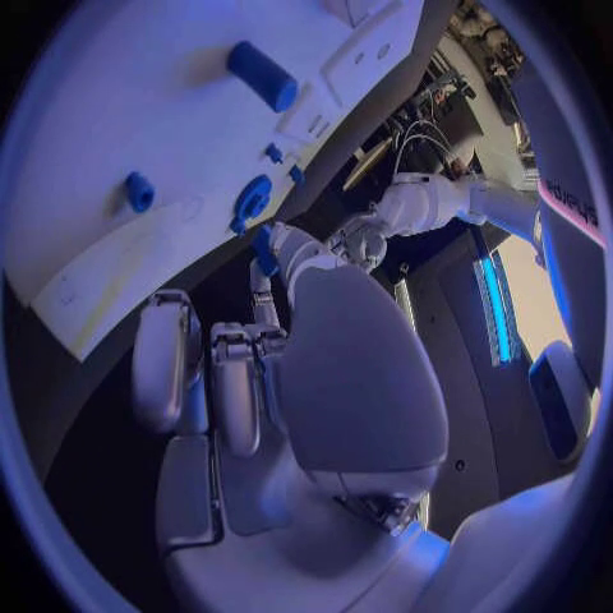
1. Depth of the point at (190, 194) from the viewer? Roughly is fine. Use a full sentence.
The camera depth at the point at (190, 194) is 12 centimeters.
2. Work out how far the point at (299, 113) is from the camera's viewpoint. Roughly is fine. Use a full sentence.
The z-distance from the camera to the point at (299, 113) is 13 centimeters.
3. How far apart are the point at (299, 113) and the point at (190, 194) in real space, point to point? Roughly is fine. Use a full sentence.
The point at (299, 113) and the point at (190, 194) sit about 12 centimeters from each other.
